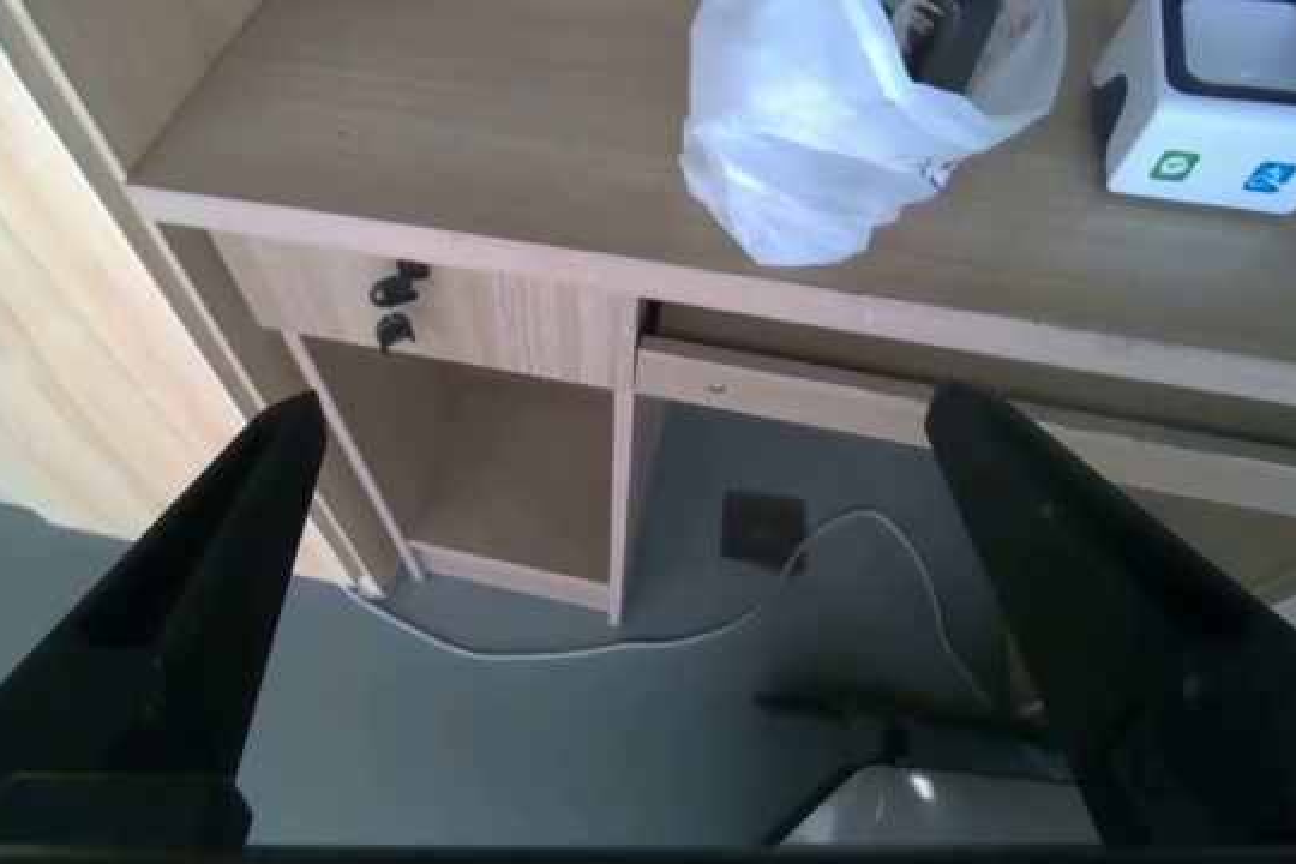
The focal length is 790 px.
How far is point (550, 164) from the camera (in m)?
0.48
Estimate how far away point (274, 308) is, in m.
0.59
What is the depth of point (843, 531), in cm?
113.9
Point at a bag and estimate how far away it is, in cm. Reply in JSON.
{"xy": [824, 142], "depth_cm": 36.2}
